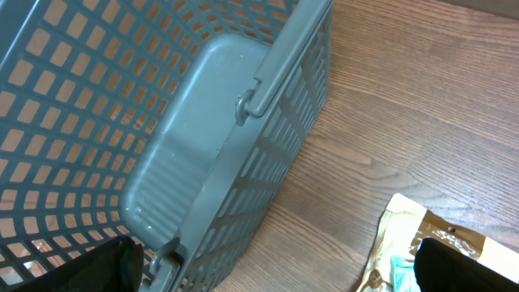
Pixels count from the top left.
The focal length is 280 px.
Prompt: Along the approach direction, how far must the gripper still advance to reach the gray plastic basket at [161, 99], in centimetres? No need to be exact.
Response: Approximately 36 cm.

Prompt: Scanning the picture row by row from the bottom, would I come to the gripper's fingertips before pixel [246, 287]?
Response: No.

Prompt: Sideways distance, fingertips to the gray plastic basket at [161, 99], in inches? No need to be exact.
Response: From here, 7 in to the left.

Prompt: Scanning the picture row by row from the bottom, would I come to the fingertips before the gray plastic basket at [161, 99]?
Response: Yes.

